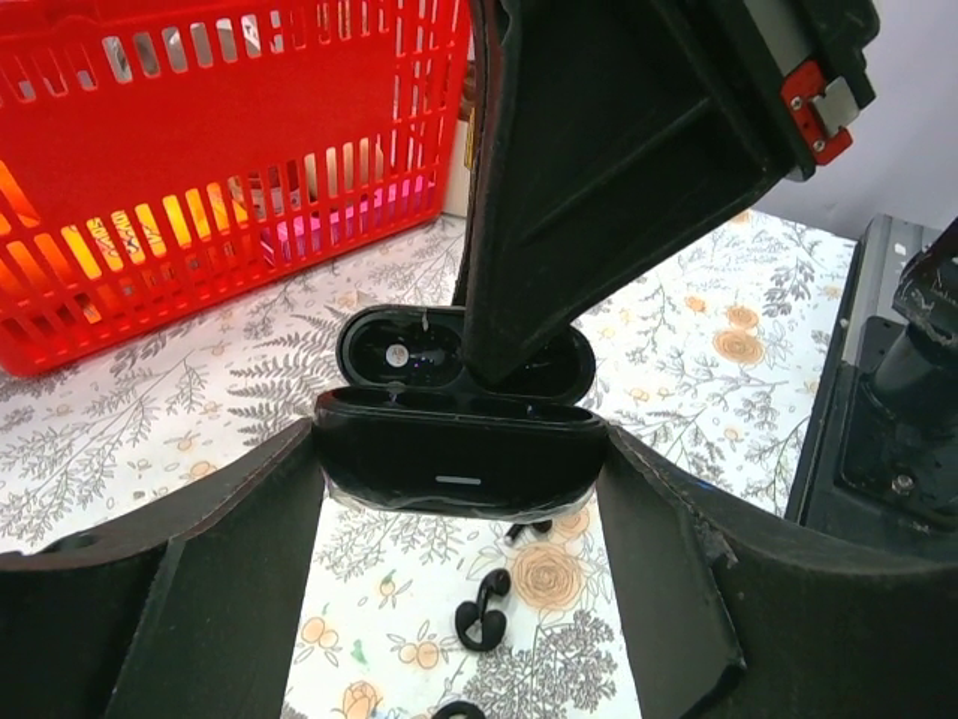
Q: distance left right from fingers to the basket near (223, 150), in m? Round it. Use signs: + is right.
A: -0.16
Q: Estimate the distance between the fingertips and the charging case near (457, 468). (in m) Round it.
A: 0.02
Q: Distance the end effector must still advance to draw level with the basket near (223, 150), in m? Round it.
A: 0.28
